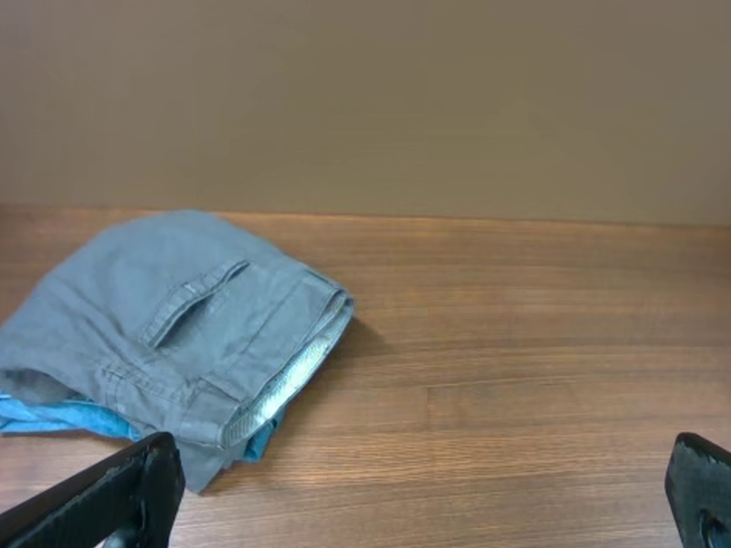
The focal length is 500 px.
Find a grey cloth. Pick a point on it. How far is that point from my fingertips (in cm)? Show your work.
Where the fingertips would meet: pixel (423, 458), depth ≈ 9.5 cm
Grey cloth: pixel (181, 324), depth ≈ 47.4 cm
Ahead = object depth − fingertip depth = 47.4 − 9.5 = 37.9 cm
Right of the fingertips ≈ -23.2 cm
Down from the fingertips ≈ 0.8 cm
Total distance = √(ahead² + right² + down²) = √(37.9² + (-23.2)² + 0.8²) = 44.4 cm
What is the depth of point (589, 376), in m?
0.59
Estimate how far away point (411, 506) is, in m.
0.47
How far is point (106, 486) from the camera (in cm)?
7.4
